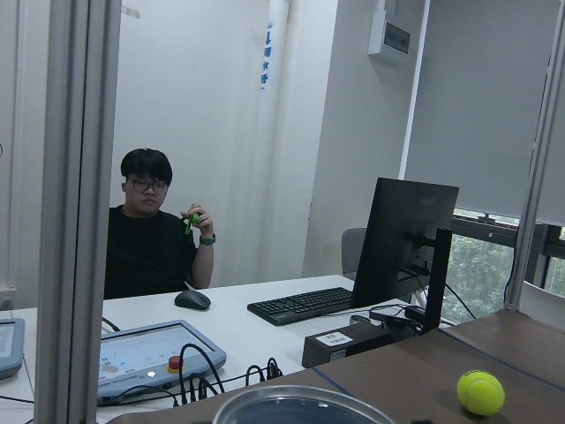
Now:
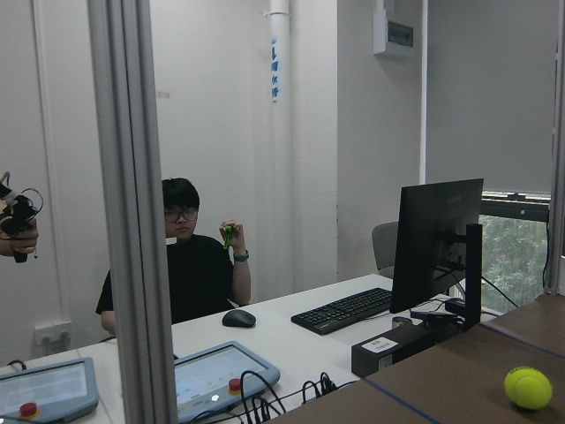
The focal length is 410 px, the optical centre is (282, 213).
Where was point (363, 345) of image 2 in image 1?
[317, 337]
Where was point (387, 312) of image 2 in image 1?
[347, 311]
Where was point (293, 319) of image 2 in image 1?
[249, 307]
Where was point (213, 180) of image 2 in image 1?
[188, 161]
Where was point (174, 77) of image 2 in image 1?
[161, 49]
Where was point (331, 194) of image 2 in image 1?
[307, 191]
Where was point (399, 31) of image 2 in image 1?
[396, 35]
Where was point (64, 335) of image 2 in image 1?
[6, 303]
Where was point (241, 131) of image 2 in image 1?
[224, 115]
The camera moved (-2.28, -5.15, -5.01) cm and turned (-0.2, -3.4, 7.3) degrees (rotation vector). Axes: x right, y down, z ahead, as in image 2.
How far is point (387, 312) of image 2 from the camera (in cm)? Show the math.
In image 1: (347, 311)
Lens distortion: small
Corrected for the turn = (347, 311) rotated by (0.2, 3.4, -7.3) degrees = (384, 300)
Shift in y = 300 − 312 = -12 px
Pixels from centre = 300 − 213 = 87 px
Depth = (focal length × move down − pixels from centre × move ahead) / shift = (410 × (-5.15) − 87 × (-5.01)) / (-12) = (-2111.5 − (-435.87)) / (-12) = -1675.63 / (-12) = 139.6 cm
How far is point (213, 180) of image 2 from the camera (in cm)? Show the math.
In image 1: (188, 161)
Lens distortion: small
Corrected for the turn = (188, 161) rotated by (0.2, 3.4, -7.3) degrees = (207, 171)
Shift in y = 171 − 180 = -9 px, too small to triangulate
Estimated depth ≈ 260.8 cm
